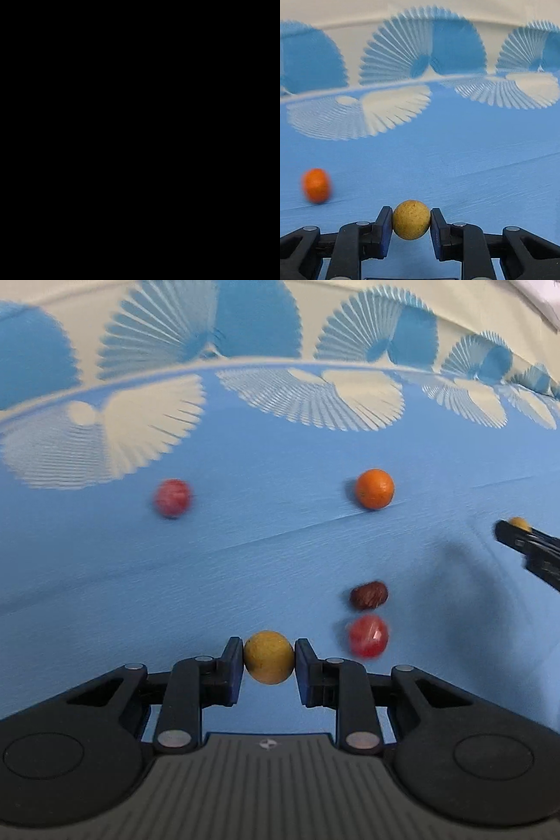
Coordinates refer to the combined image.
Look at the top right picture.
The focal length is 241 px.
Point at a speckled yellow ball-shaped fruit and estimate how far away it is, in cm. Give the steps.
Pixel: (412, 219)
Opposite edges: (411, 199), (411, 240)
Apparent span = 240 - 199 = 41 px
True span ≈ 2.2 cm
Distance = focal length * true span / apparent span = 241 * 2.2 / 41 = 12.9 cm
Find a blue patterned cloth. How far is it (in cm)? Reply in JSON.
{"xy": [510, 166], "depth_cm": 26.8}
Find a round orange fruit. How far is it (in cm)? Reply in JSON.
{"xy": [316, 185], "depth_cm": 23.0}
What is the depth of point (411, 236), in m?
0.126
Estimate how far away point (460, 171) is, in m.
0.267
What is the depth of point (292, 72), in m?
0.399
